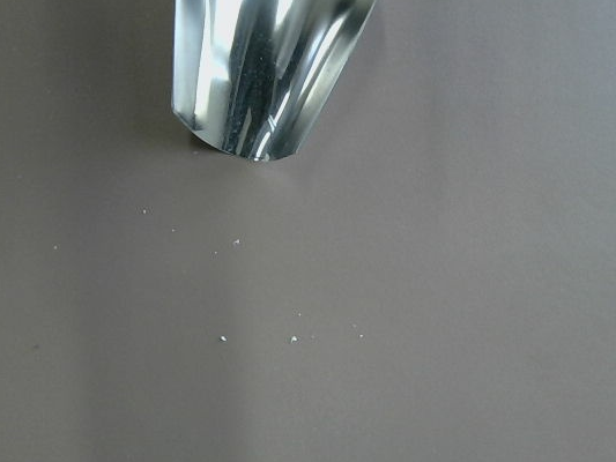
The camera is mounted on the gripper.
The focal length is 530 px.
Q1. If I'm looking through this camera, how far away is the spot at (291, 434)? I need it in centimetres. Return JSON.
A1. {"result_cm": 30.8}

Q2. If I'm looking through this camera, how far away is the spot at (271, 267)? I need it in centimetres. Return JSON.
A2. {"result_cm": 29.9}

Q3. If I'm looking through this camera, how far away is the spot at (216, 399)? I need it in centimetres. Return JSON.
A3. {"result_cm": 30.7}

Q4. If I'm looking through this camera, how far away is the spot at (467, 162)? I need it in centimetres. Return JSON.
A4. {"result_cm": 28.9}

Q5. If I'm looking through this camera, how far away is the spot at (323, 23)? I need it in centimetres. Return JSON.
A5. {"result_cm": 26.8}

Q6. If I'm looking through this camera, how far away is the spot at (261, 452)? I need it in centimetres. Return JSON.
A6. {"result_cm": 31.0}

